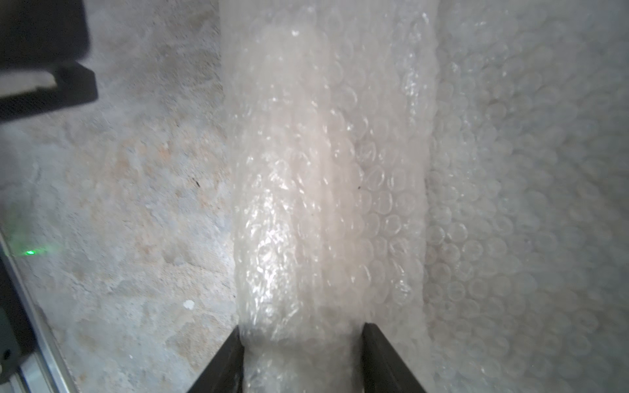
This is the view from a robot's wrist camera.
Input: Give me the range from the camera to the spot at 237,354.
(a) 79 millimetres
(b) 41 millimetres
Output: (a) 79 millimetres
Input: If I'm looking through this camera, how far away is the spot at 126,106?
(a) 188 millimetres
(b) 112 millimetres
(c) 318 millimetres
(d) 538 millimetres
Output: (a) 188 millimetres
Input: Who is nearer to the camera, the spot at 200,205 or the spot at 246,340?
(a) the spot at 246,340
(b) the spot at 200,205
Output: (a) the spot at 246,340
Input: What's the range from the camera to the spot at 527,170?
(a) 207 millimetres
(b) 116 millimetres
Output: (b) 116 millimetres
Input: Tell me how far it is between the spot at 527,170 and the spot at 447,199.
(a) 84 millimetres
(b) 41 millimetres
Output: (b) 41 millimetres
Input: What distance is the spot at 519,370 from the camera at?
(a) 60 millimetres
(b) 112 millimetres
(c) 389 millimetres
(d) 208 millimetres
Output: (b) 112 millimetres
